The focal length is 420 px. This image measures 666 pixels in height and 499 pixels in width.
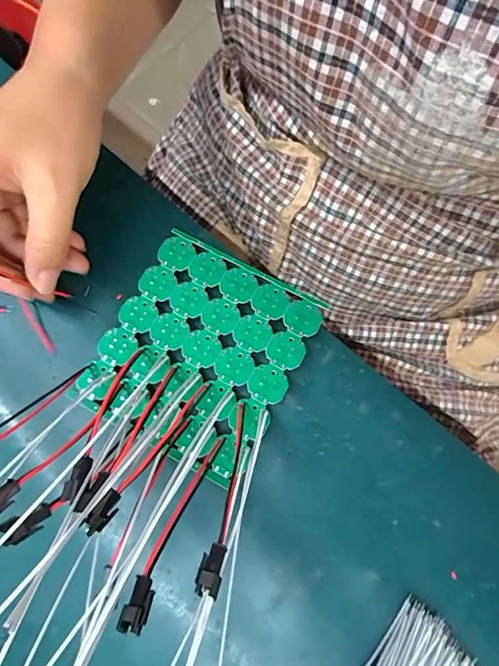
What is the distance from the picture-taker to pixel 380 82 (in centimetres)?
18.7

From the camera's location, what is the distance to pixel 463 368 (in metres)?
0.347

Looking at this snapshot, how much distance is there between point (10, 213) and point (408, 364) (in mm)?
305

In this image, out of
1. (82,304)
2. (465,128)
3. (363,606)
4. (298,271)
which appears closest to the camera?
(465,128)

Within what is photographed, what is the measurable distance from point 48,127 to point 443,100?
7.25 inches

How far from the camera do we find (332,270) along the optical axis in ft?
1.015

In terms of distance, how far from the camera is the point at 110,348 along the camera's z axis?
246mm

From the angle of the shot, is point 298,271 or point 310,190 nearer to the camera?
point 310,190

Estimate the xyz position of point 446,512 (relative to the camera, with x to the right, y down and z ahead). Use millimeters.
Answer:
(108, 99, 231)

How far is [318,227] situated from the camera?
0.941 feet

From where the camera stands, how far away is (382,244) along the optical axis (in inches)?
10.83

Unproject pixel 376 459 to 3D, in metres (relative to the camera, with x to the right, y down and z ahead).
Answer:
(0.072, 0.072, 0.239)

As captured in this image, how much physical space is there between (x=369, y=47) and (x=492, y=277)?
183 millimetres

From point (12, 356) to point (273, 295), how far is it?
0.161m

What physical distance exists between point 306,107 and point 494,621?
0.286m

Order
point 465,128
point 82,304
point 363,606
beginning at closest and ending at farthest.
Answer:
point 465,128, point 363,606, point 82,304

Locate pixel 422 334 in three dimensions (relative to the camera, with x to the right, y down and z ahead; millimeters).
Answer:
(136, 1, 331)

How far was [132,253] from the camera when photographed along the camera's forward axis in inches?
10.63

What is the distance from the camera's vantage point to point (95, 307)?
26.0cm

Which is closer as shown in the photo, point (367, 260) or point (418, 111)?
point (418, 111)

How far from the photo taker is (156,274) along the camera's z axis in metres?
0.257

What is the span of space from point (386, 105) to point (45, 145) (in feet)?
0.543
